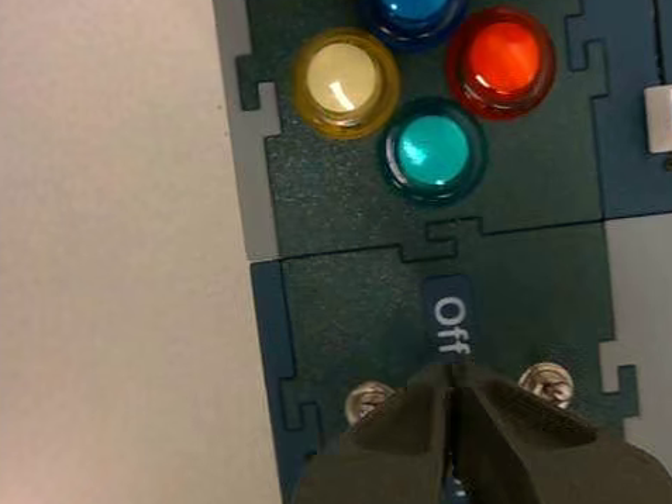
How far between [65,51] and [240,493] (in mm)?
214

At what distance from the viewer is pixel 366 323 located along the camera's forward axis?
0.603 ft

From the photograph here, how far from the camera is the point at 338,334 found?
0.185 meters

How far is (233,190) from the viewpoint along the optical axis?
10.88 inches

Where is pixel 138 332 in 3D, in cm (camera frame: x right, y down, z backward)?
(-8.8, 3.7, -28.4)

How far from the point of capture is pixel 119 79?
28.1cm

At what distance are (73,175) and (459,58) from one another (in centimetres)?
18.9

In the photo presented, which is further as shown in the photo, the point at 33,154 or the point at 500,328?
the point at 33,154

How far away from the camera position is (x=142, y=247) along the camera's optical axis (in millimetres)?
282

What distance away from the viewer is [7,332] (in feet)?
0.956

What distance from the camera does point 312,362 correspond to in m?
0.186

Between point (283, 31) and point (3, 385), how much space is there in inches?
8.49

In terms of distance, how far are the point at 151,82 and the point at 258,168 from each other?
0.120 meters

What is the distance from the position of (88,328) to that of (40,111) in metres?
0.099

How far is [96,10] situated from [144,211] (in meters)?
0.090

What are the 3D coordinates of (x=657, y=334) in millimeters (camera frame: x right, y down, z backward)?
(99, 25, -173)

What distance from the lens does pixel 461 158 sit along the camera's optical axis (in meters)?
0.171

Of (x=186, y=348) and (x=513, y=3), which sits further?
(x=186, y=348)

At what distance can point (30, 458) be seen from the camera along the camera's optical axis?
29.2cm

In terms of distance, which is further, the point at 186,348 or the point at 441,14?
the point at 186,348

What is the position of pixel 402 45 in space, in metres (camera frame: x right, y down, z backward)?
(0.020, -0.061, -0.180)
